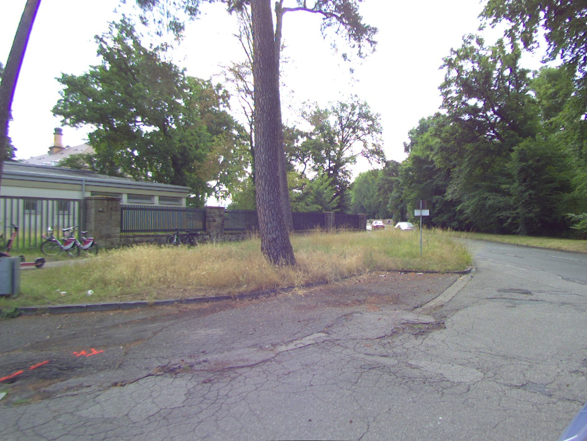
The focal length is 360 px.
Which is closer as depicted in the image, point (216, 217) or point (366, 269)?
point (366, 269)

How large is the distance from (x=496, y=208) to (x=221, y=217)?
25.6 m

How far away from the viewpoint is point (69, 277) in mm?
8471

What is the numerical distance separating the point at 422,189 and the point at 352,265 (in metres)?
44.3

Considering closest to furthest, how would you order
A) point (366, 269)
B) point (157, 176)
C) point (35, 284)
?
point (35, 284), point (366, 269), point (157, 176)

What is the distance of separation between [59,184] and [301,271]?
67.3 feet

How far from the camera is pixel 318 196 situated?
37664 millimetres

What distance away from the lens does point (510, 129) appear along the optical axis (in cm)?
3169

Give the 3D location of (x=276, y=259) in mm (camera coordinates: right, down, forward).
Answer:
(-422, 948, 9261)

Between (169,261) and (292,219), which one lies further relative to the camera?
(292,219)

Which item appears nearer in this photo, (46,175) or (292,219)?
(46,175)

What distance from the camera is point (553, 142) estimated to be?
27.8 m

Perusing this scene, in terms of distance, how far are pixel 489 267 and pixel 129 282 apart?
37.3 feet

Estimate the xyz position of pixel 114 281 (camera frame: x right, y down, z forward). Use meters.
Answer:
(-3.67, 1.20, 7.67)

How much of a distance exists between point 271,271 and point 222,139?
22.4 m

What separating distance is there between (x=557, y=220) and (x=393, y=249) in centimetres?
2504

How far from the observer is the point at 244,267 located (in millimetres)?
8386

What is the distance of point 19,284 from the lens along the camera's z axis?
7.35 metres

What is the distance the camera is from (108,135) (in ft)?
108

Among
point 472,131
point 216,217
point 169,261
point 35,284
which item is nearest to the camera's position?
point 35,284

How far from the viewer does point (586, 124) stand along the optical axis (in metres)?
18.4

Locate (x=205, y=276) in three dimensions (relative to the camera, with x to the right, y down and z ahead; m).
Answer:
(-1.86, 1.15, 7.86)

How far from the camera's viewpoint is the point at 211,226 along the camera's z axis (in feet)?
68.7
